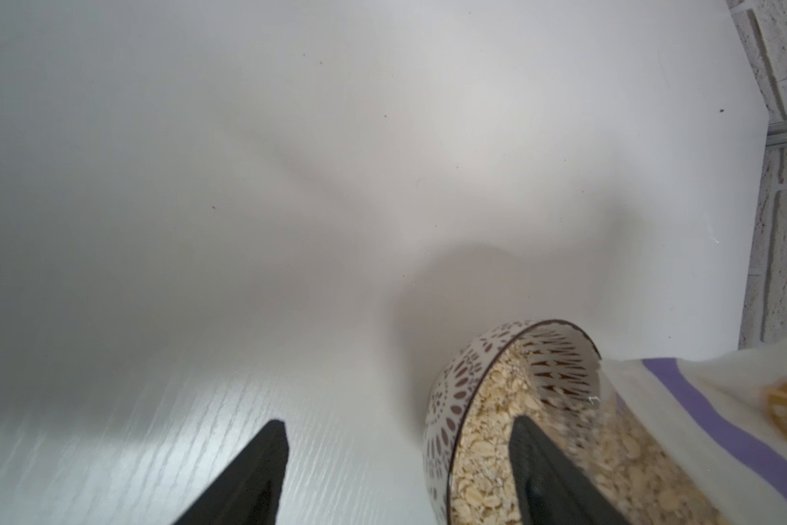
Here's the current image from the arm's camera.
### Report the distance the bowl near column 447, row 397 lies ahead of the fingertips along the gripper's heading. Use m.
0.030

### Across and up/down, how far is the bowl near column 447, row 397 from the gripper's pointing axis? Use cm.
right by 1.8 / down by 2.6

